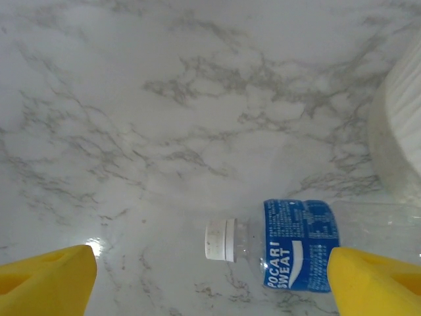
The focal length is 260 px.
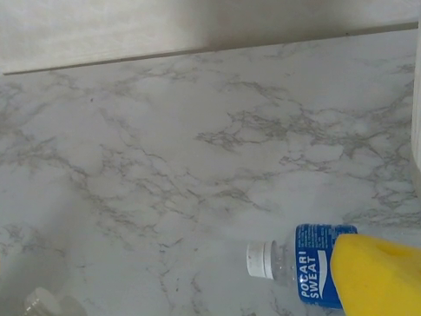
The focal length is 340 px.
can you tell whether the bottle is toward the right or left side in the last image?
right
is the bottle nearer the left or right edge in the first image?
right
